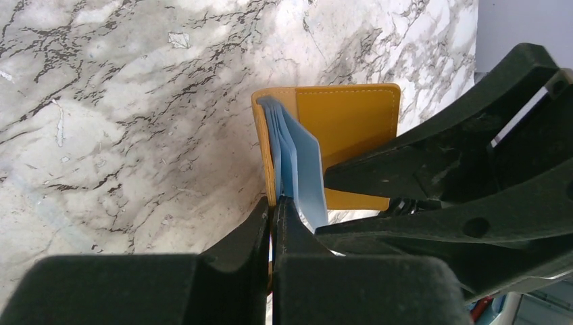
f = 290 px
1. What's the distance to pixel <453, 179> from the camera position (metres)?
Approximately 0.168 m.
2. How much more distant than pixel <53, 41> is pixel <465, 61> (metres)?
Approximately 0.366 m.
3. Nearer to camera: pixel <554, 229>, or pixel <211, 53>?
Pixel <554, 229>.
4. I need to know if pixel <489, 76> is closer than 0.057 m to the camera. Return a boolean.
False
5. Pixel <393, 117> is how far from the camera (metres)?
Approximately 0.173 m.
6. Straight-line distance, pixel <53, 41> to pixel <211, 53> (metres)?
Approximately 0.073 m.
